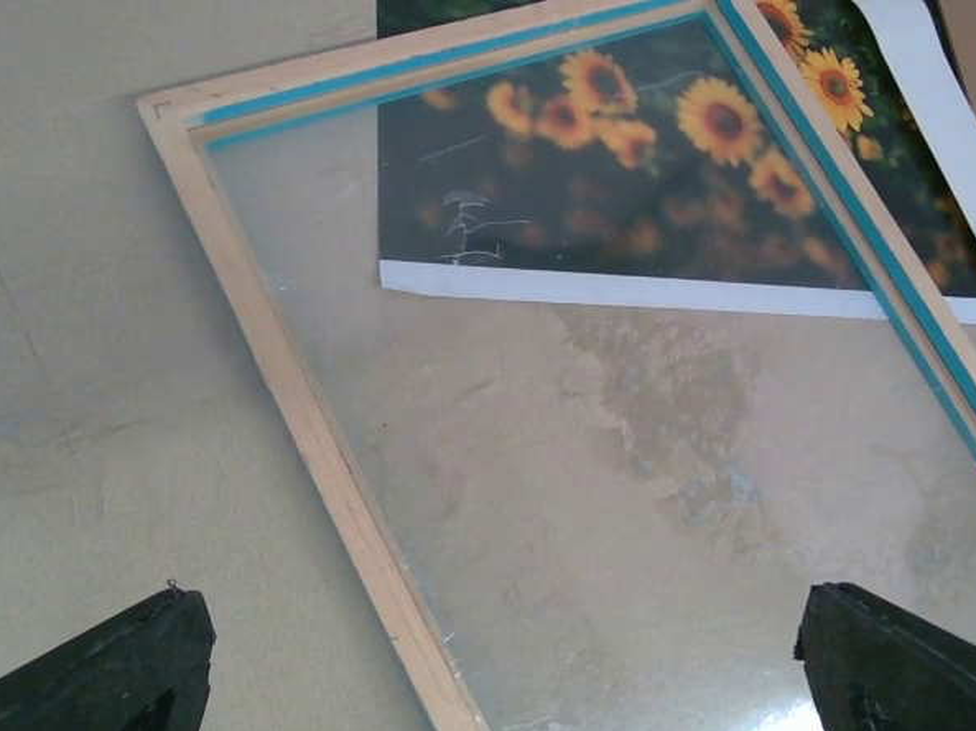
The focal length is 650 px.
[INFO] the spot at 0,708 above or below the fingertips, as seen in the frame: below
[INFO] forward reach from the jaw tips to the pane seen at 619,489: 0.173 m
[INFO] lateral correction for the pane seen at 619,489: right
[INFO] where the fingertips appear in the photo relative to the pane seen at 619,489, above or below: below
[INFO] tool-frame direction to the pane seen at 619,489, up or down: down
